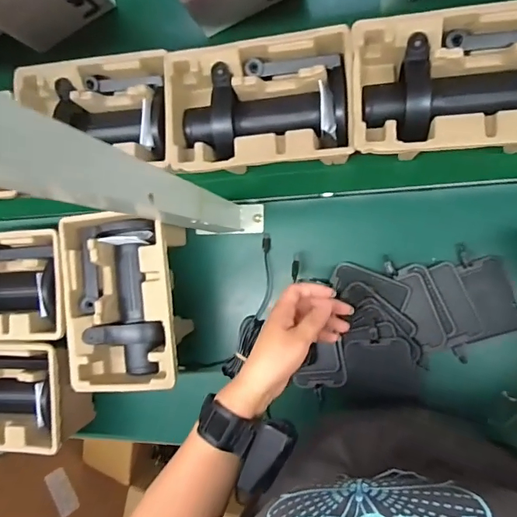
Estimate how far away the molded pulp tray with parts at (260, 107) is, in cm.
54.9
